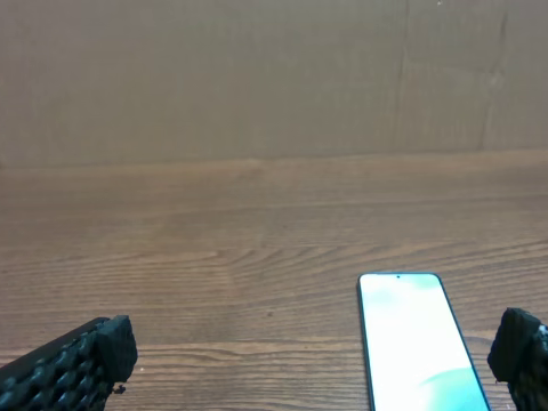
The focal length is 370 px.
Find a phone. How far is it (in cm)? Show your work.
Position in the image: (420, 370)
Edge pixels: (364, 348), (462, 338)
Size in the image = sqrt((462 - 364)**2 + (348 - 338)**2) = 99 px
Actual size ~ 7.9 cm
Distance from the camera = focal length * actual size / size in the image = 370 * 7.9 / 99 = 29.5 cm
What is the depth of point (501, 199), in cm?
47.7
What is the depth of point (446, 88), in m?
0.57
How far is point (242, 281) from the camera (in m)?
0.36
